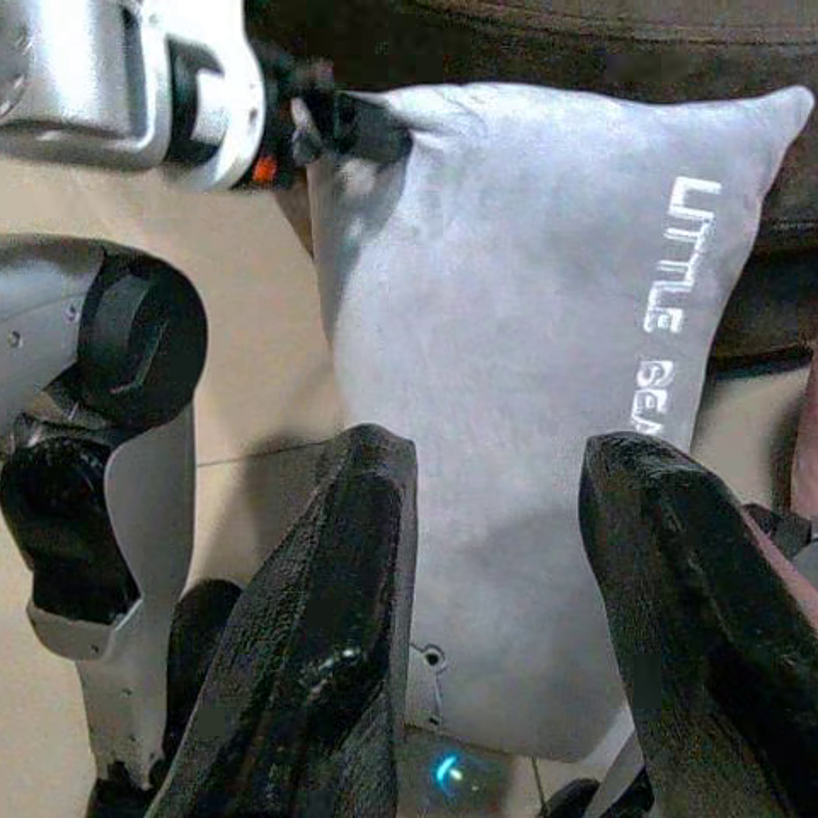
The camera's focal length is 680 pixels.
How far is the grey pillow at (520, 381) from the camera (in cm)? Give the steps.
True size ≈ 20.8 cm
Opposite edges: (326, 325), (691, 431)
Size in the image = sqrt((691 - 326)^2 + (431 - 325)^2) = 380 px
Distance = focal length * true size / size in the image = 680 * 20.8 / 380 = 37.2 cm
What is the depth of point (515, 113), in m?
0.32
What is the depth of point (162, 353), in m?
0.33
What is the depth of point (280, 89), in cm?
26.4
